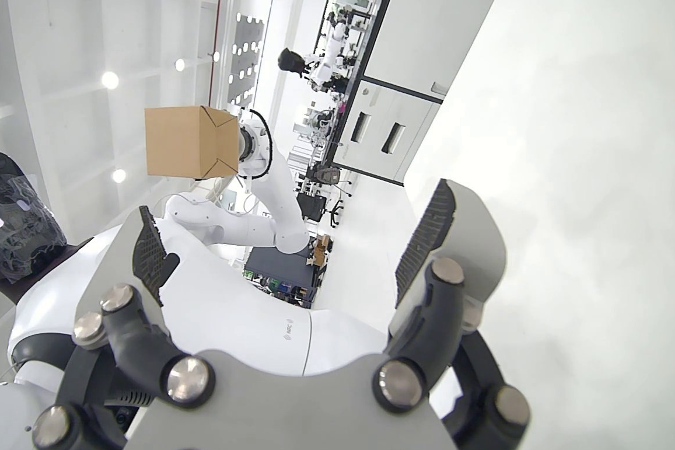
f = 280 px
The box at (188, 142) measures 10.5 centimeters across.
